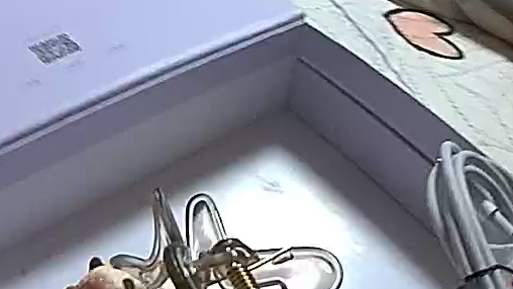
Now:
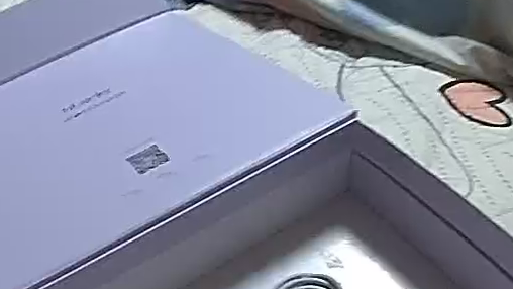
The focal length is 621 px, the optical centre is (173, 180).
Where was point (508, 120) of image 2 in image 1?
[459, 53]
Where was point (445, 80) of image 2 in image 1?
[389, 7]
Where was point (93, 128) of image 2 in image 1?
out of view
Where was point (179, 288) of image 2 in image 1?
[84, 208]
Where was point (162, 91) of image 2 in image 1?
out of view
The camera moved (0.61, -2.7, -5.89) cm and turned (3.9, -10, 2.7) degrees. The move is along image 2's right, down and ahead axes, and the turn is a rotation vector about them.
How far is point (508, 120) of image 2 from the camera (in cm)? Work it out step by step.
Same point in image 1: (459, 53)
Lens distortion: too large to triangulate
Estimated depth ~ 40.3 cm
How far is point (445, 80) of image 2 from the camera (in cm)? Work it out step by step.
Same point in image 1: (389, 7)
Lens distortion: too large to triangulate
Estimated depth ~ 44.1 cm
